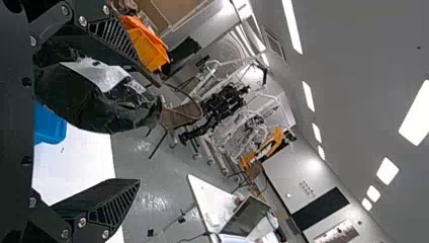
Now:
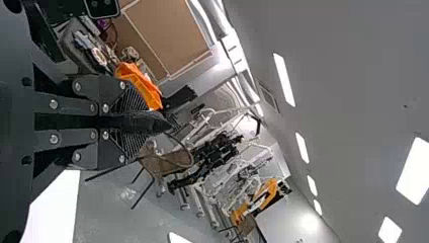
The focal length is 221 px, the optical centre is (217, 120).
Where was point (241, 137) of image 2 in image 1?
[247, 87]
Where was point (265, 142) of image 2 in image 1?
[272, 91]
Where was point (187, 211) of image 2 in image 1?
[199, 159]
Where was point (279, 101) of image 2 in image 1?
[286, 49]
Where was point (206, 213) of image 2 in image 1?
[216, 161]
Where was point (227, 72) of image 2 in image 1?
[230, 20]
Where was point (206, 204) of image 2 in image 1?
[216, 153]
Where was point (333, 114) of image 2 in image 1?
[342, 61]
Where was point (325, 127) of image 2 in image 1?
[333, 74]
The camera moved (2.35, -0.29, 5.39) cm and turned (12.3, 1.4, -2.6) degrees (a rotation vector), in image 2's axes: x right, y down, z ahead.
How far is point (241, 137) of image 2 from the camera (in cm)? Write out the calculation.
Same point in image 1: (247, 87)
Lens distortion: small
With the camera's turn undone = (247, 87) rotated by (-12.3, -1.4, 2.6) degrees = (242, 136)
Disparity in x = 242 − 241 = 1 px, too small to triangulate
Estimated depth ≈ 331.1 cm
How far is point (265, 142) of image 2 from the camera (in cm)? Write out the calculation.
Same point in image 1: (272, 91)
Lens distortion: small
With the camera's turn undone = (272, 91) rotated by (-12.3, -1.4, 2.6) degrees = (266, 141)
Disparity in x = 266 − 265 = 1 px, too small to triangulate
Estimated depth ≈ 705.5 cm
